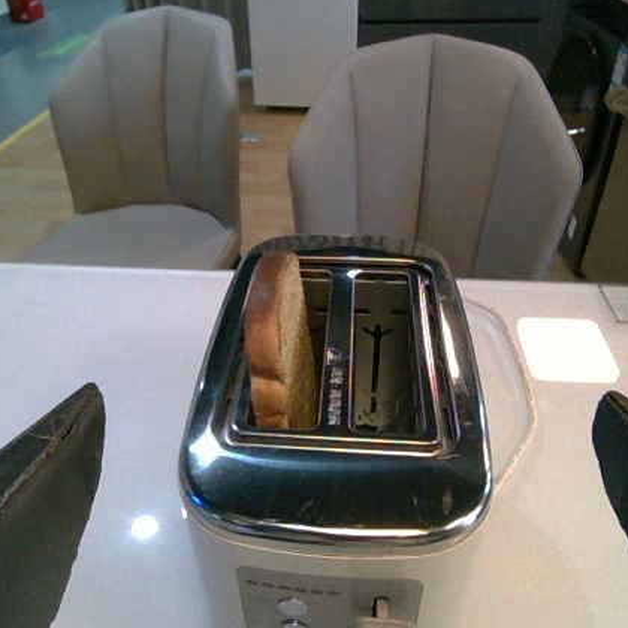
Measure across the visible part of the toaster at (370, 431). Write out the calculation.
Physical size ≈ 15.0 cm
Opposite edges: (184, 431), (486, 431)
Apparent size = 486 - 184 = 302 px
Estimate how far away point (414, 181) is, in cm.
110.0
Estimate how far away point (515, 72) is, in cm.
100.8
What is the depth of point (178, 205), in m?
1.539
